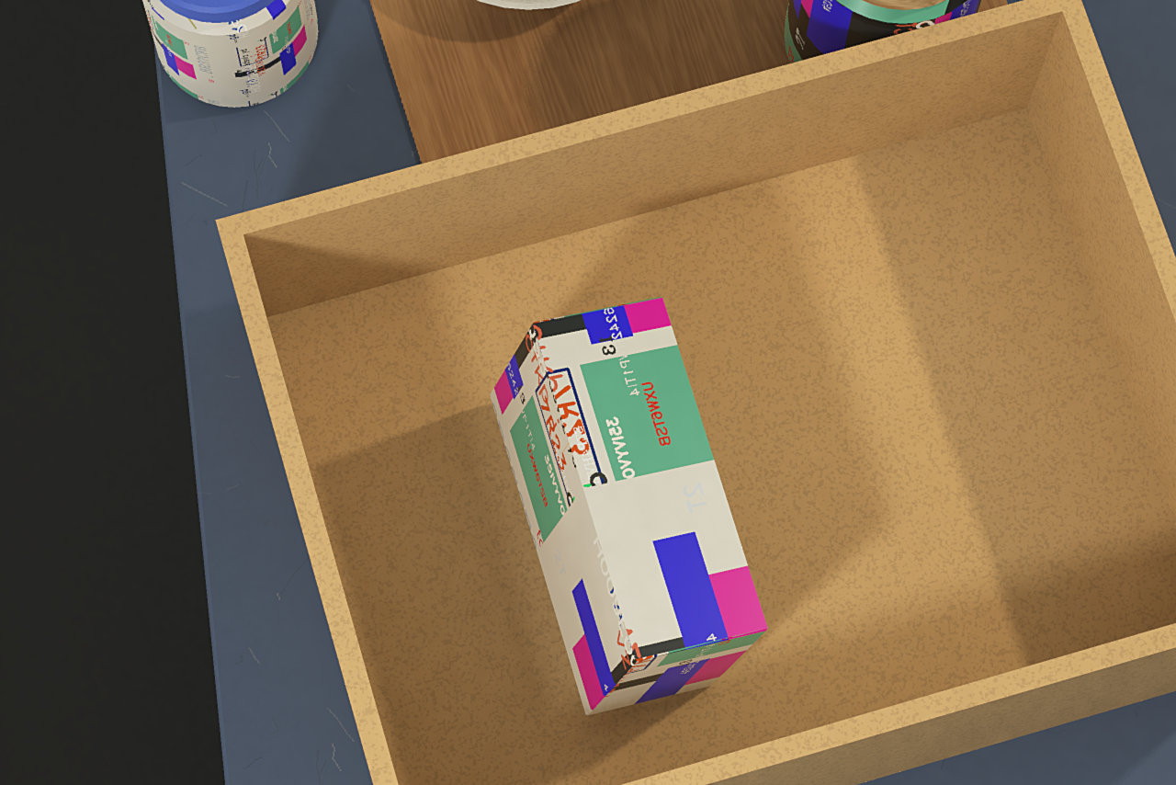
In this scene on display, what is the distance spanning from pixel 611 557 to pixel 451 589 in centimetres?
12.5

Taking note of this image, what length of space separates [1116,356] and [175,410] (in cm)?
87.9

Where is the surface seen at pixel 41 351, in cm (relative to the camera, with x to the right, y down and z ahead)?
(-37.3, -2.8, 229.6)

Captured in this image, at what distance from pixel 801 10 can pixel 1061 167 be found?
147mm

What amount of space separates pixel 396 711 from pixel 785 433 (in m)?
0.224

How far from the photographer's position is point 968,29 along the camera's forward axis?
1507mm

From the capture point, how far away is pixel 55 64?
92.82 inches

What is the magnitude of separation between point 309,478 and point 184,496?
2.754ft

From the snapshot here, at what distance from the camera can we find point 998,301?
62.74 inches

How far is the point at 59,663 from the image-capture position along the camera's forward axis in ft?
7.327

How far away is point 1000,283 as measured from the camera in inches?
62.84

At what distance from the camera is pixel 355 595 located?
154.8cm

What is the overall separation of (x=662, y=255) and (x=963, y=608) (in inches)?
8.65

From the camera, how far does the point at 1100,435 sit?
1.575 meters

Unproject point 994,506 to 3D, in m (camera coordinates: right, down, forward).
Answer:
(0.189, 0.053, 1.564)

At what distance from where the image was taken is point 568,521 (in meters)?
1.487

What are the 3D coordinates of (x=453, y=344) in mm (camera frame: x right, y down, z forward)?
(-63, -23, 1584)

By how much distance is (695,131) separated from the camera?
4.985ft
